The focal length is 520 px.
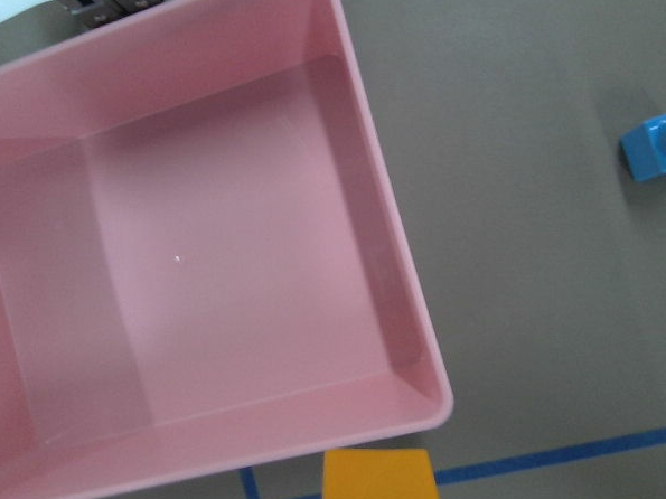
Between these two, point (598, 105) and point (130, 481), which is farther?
point (598, 105)

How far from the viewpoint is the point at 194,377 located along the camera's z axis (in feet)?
1.226

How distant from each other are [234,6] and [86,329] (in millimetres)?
256

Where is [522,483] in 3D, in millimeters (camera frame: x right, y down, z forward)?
(124, 154, 337)

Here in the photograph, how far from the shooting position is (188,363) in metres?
0.374

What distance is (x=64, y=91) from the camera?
32.4 centimetres

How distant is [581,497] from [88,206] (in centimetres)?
39.8

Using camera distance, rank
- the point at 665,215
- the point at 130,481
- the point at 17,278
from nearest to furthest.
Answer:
the point at 130,481, the point at 665,215, the point at 17,278

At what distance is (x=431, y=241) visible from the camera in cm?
34.9

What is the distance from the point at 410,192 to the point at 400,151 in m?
0.029

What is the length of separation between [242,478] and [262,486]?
0.016 metres

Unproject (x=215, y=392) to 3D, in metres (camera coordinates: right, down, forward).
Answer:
(-0.084, 0.102, 0.371)

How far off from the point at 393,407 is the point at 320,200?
0.489 ft

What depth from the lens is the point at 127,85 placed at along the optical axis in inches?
13.25

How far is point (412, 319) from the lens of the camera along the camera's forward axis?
0.349 m

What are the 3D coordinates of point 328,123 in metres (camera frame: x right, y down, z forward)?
(-0.003, -0.088, 0.360)

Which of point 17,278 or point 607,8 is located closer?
point 607,8

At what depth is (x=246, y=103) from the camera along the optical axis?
370 millimetres

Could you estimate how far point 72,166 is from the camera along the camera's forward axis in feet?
1.288

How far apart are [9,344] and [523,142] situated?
40.3 centimetres

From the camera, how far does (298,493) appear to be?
0.362 metres

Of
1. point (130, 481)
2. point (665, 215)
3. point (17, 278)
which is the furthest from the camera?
point (17, 278)

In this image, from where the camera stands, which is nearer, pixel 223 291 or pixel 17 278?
pixel 223 291
